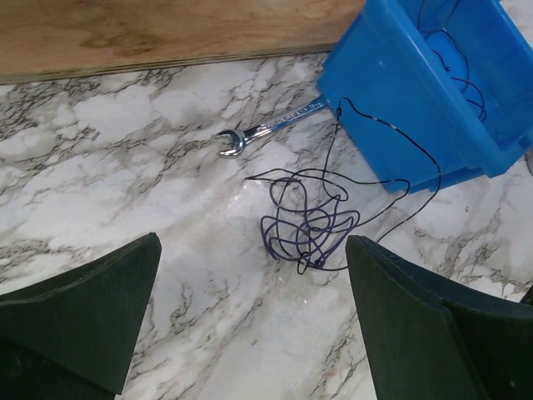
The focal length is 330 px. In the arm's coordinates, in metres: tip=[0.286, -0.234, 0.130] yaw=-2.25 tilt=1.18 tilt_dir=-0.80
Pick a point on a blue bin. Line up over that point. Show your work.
Blue bin: pixel (441, 68)
Going straight down, the gripper lands at: (219, 268)
Error right in the image ≈ 0.117 m
Error up in the image ≈ 0.116 m
Image right, in the arm's axes = (cos(yaw), sin(yaw)) = (cos(-2.25), sin(-2.25)) = (-0.628, -0.778)
Image up, in the arm's axes = (-sin(yaw), cos(yaw)) = (0.778, -0.628)
Move = error right × image right + error up × image up = 0.117 × (-0.628, -0.778) + 0.116 × (0.778, -0.628) = (0.017, -0.164) m
New position = tip + move = (0.286, -0.234) + (0.017, -0.164) = (0.303, -0.398) m
Distance to move = √(0.017² + (-0.164)²) = 0.165 m
Lined up before the move (within 0.02 m)? 0.165 ≥ 0.02, so no
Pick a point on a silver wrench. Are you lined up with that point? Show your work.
Silver wrench: pixel (239, 139)
Going straight down, the gripper lands at: (219, 268)
Error right in the image ≈ 0.010 m
Error up in the image ≈ 0.107 m
Image right, in the arm's axes = (cos(yaw), sin(yaw)) = (cos(-2.25), sin(-2.25)) = (-0.628, -0.778)
Image up, in the arm's axes = (-sin(yaw), cos(yaw)) = (0.778, -0.628)
Move = error right × image right + error up × image up = 0.010 × (-0.628, -0.778) + 0.107 × (0.778, -0.628) = (0.077, -0.075) m
New position = tip + move = (0.286, -0.234) + (0.077, -0.075) = (0.363, -0.309) m
Distance to move = √(0.077² + (-0.075)²) = 0.107 m
Lined up (within 0.02 m)? 0.107 ≥ 0.02, so no
